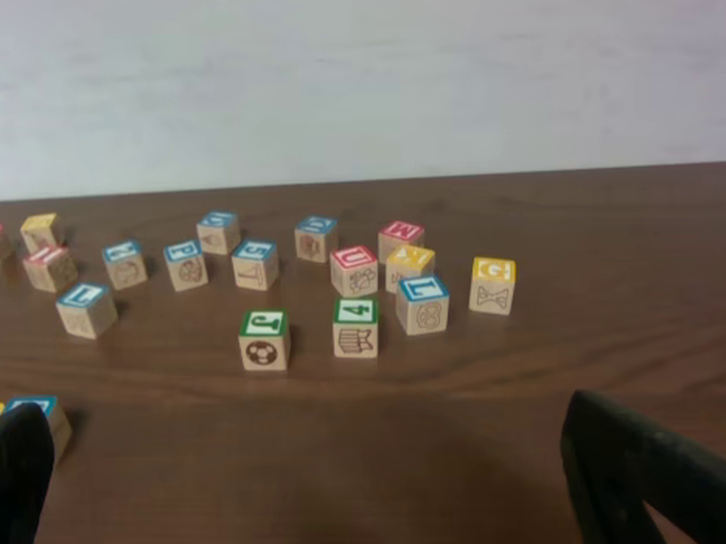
Estimate the camera's range to the cube at (265,334).
a. 100 cm
b. 34 cm
c. 19 cm
d. 58 cm
Answer:
b. 34 cm
Is the cube at (265,334) found on the right side of the jaws from the camera's view?
a. No
b. Yes
Answer:
a. No
